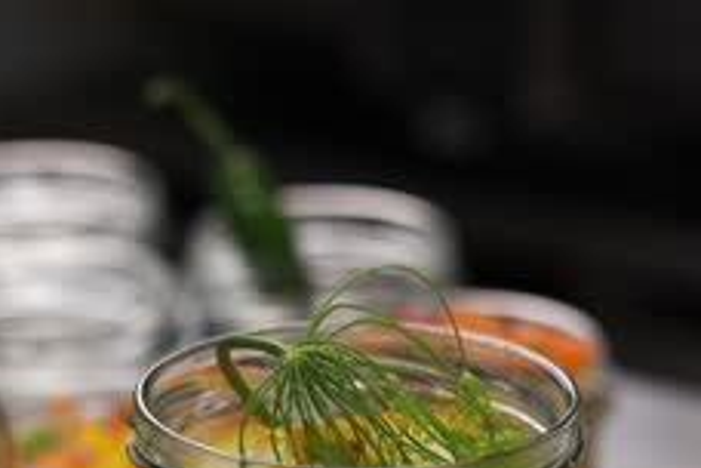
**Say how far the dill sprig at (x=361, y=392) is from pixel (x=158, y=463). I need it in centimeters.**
4.1

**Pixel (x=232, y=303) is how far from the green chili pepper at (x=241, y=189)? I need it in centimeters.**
4.0

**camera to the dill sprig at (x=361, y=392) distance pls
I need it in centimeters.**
68.3

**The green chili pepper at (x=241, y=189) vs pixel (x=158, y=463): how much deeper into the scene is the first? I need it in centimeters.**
27.3

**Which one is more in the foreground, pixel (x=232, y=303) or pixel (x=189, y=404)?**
pixel (x=189, y=404)

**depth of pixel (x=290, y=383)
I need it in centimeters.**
67.5

